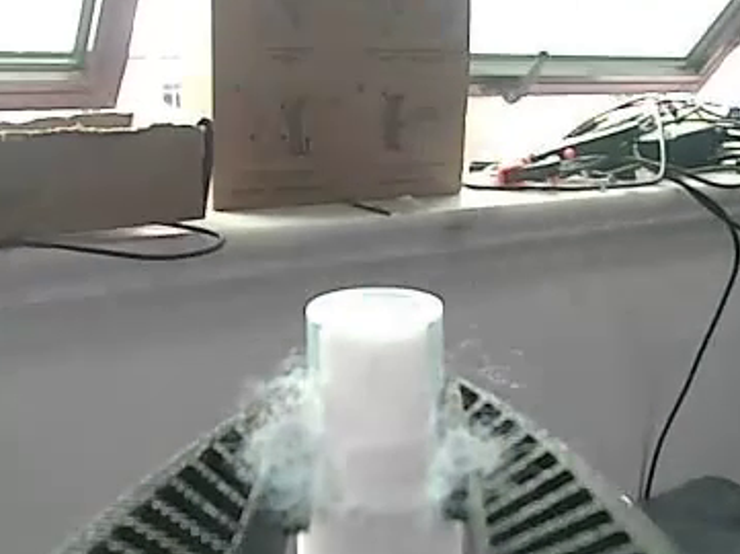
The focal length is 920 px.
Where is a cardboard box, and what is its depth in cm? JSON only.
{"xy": [331, 58], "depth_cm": 59.4}
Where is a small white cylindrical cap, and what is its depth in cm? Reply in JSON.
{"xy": [376, 353], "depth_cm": 12.1}
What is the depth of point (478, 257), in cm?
63.3
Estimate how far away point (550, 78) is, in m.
1.397
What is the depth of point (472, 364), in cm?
64.2
